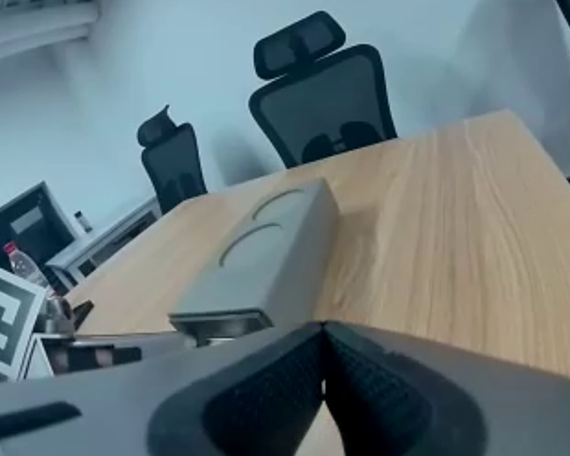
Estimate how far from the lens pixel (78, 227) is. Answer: 2.33 meters or so.
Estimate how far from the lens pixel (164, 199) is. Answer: 1.75 meters or so.
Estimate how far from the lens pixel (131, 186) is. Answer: 2.76 meters or so.
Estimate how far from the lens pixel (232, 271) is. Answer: 0.28 meters or so.
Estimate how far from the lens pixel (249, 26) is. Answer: 1.34 meters or so.
